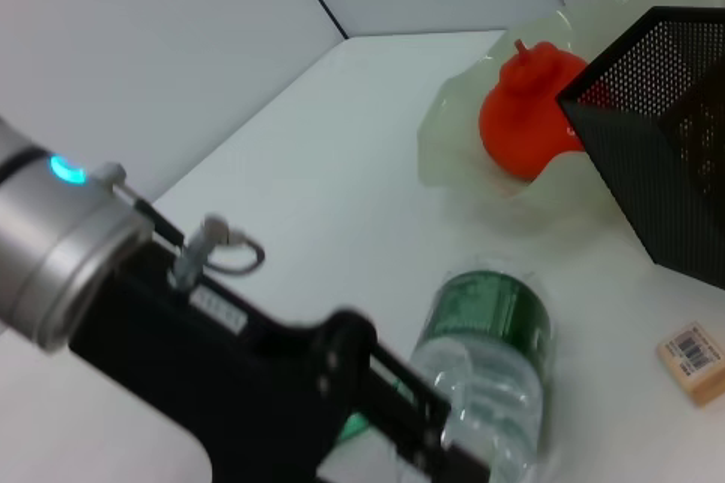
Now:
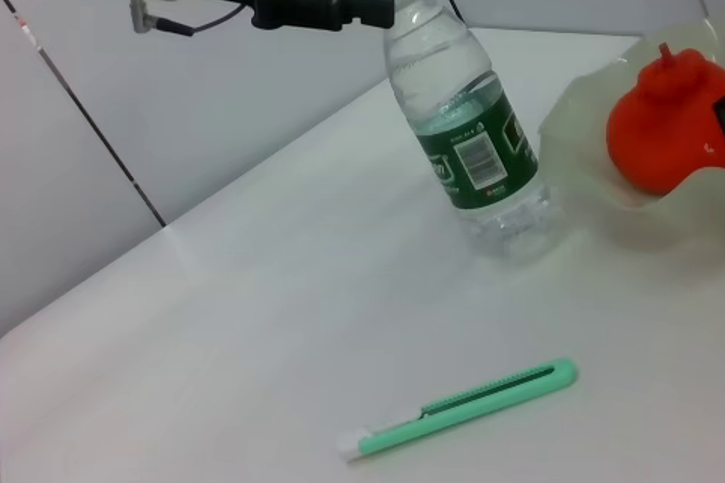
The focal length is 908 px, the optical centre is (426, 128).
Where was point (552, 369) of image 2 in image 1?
hidden
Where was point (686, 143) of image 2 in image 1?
[549, 130]
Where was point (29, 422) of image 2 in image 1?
out of view
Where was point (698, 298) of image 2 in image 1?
[573, 272]
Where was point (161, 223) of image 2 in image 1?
hidden
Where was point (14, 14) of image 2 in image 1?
out of view
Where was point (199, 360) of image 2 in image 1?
[113, 403]
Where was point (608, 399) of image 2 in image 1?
hidden
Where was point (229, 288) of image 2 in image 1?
hidden
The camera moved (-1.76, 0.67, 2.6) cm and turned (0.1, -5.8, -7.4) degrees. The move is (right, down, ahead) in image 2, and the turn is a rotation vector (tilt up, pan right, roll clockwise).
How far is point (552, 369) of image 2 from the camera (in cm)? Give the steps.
Same point in image 1: hidden, so can't triangulate
Estimated depth ≈ 45.4 cm
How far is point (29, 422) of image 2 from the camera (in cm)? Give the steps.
Same point in image 1: out of view, so can't triangulate
Estimated depth ≈ 69.3 cm
